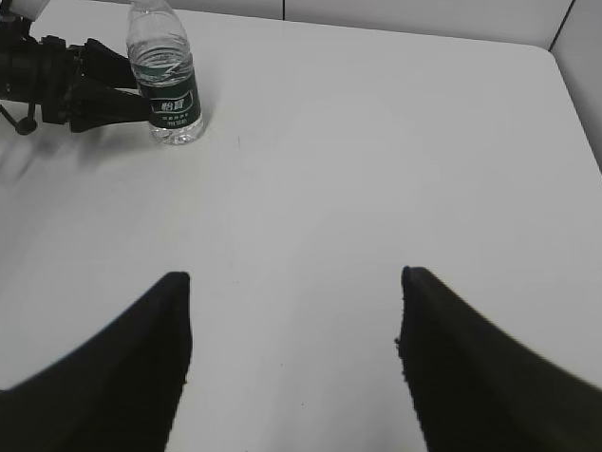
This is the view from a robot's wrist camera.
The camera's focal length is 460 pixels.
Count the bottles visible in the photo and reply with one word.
One
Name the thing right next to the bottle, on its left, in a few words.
A black robotic hand or gripper
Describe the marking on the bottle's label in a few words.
White Chinese characters on green
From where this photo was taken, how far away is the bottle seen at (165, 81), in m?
0.429
